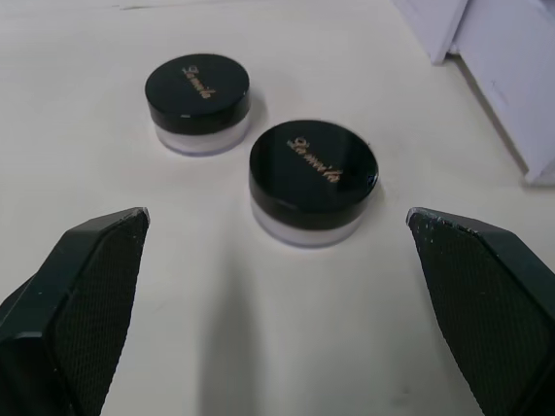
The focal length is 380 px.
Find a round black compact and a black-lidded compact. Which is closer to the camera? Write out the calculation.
Round black compact: pixel (197, 93), depth ≈ 18.0 cm
Black-lidded compact: pixel (314, 169), depth ≈ 15.1 cm
Comparison: 15.1 < 18.0
Closer: black-lidded compact
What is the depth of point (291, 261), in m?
0.151
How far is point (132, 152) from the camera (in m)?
0.192
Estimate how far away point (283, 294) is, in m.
0.142
